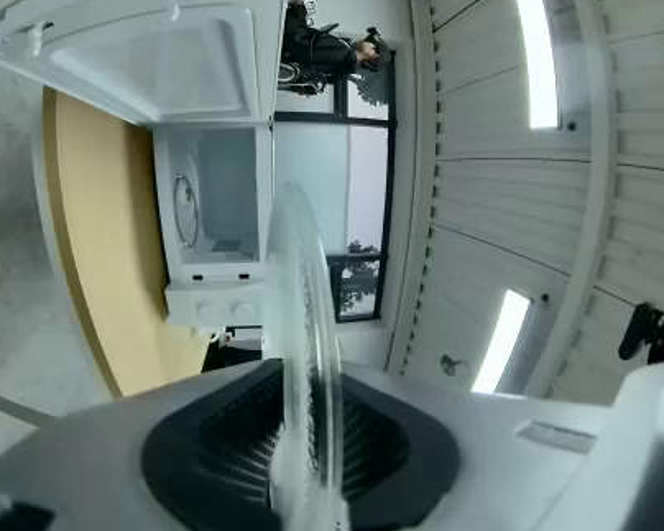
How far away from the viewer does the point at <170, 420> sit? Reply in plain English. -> The camera is separated from the point at <170, 420> by 5.7 cm.
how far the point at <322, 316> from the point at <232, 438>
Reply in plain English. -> The point at <322, 316> and the point at <232, 438> sit about 5.7 cm from each other.
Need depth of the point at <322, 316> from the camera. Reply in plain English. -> The z-distance from the camera to the point at <322, 316> is 10.4 cm.
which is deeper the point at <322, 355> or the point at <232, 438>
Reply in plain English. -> In this photo, of the point at <322, 355> and the point at <232, 438>, the more distant one is the point at <322, 355>.
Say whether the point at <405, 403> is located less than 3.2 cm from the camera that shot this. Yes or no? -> no
